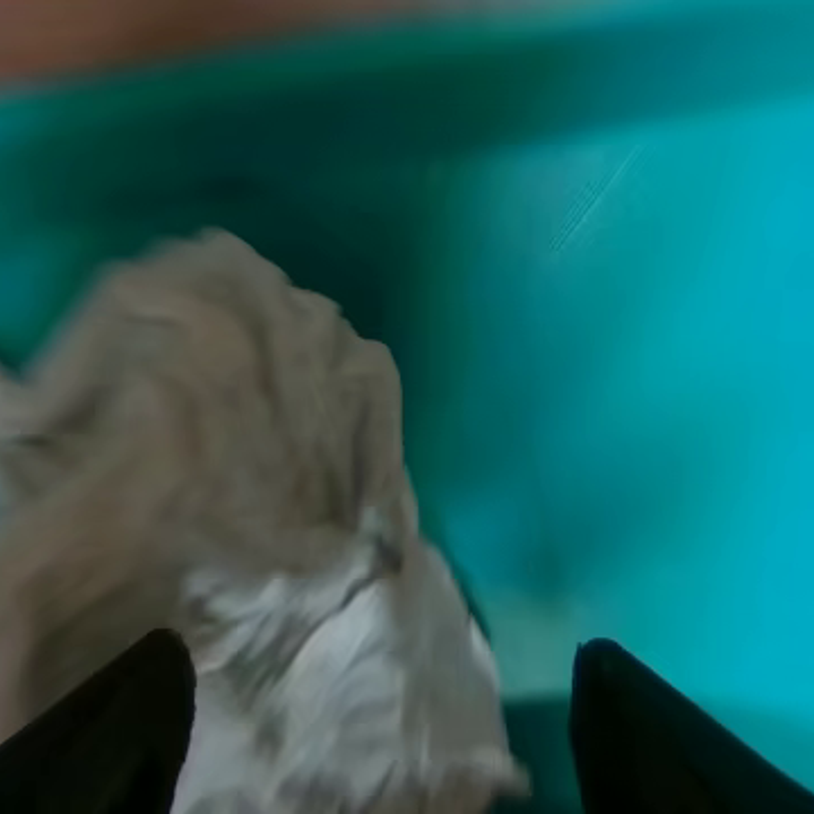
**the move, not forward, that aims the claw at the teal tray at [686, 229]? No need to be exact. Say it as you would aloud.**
Right by four centimetres / up by five centimetres

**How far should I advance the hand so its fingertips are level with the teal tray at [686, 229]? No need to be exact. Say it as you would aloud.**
Three centimetres

